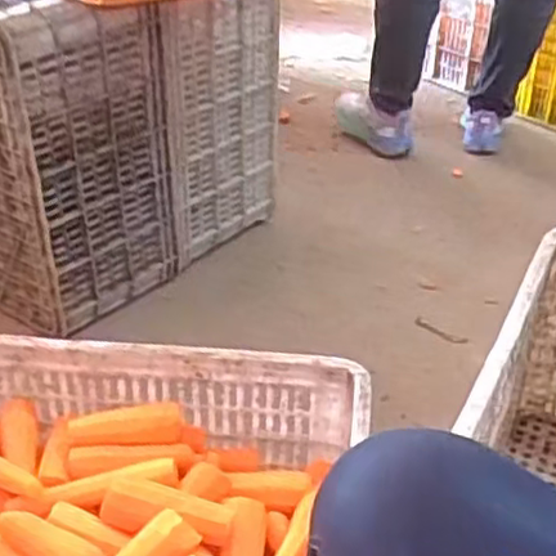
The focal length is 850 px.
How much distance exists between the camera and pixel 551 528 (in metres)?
0.446

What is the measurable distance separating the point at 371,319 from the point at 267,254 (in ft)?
1.177

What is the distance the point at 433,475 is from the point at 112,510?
0.435m

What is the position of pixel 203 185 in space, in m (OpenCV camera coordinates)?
(-0.142, -0.175, 1.677)

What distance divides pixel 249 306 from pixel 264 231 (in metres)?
0.305

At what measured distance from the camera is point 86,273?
146.0 cm

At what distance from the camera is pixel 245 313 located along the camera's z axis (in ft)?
5.096

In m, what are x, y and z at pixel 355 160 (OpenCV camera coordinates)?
(0.199, -0.295, 2.186)

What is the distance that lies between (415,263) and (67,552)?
3.472 feet

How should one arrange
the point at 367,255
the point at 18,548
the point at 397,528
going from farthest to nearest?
the point at 367,255
the point at 18,548
the point at 397,528

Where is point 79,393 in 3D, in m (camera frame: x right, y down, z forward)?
(-0.223, 0.131, 0.959)

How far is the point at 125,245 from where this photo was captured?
152.4 centimetres

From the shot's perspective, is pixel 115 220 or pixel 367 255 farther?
pixel 367 255

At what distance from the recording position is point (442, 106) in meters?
2.582

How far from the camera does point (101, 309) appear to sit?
4.915ft

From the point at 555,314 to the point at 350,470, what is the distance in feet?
2.492

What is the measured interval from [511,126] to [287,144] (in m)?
0.595

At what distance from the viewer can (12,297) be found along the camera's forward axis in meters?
1.510

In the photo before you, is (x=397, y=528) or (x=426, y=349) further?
(x=426, y=349)

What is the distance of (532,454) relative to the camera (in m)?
1.181

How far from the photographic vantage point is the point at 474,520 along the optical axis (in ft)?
1.457

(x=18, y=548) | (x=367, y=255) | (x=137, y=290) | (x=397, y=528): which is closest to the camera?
(x=397, y=528)

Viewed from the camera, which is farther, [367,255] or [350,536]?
[367,255]
